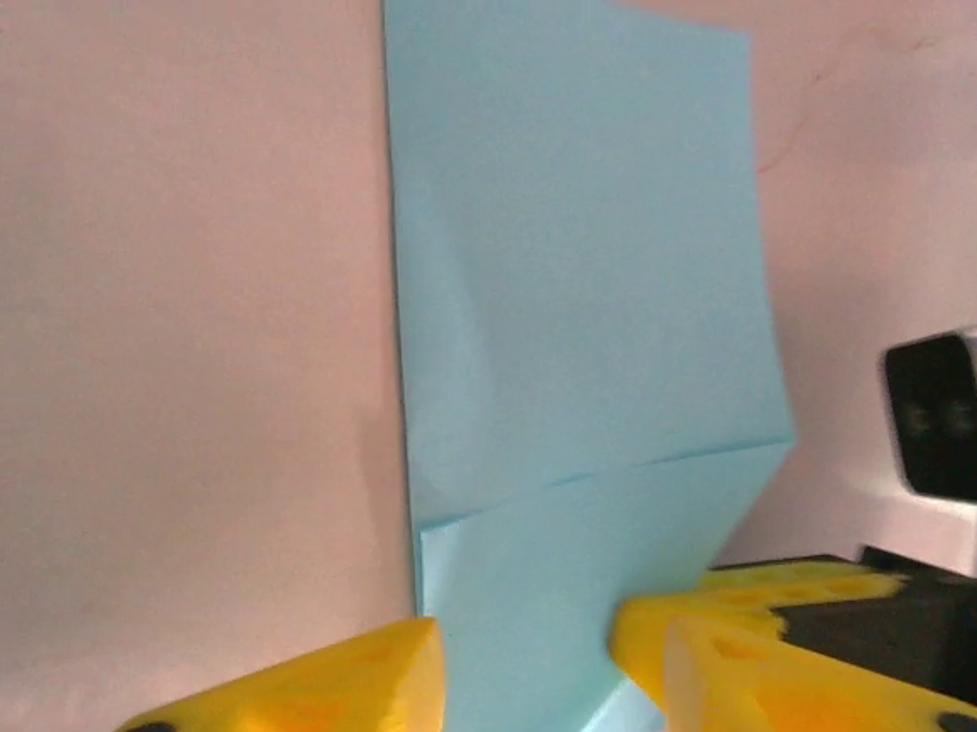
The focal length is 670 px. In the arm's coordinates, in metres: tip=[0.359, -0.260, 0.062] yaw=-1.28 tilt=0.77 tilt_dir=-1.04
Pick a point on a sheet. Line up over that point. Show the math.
Sheet: pixel (574, 287)
Where the gripper would land: (388, 543)
Gap right in the image ≈ 0.048 m
Gap up in the image ≈ 0.044 m
Image right, in the arm's axes = (cos(yaw), sin(yaw)) = (cos(-1.28), sin(-1.28)) = (0.287, -0.958)
Image up, in the arm's axes = (-sin(yaw), cos(yaw)) = (0.958, 0.287)
Move = gap right * image right + gap up * image up = 0.048 * (0.287, -0.958) + 0.044 * (0.958, 0.287) = (0.056, -0.033) m
Goal = tip + move = (0.359, -0.260) + (0.056, -0.033) = (0.415, -0.293) m
Length of the move = sqrt(0.056^2 + (-0.033)^2) = 0.065 m
Already lined up (within 0.02 m)? 0.065 >= 0.02, so no
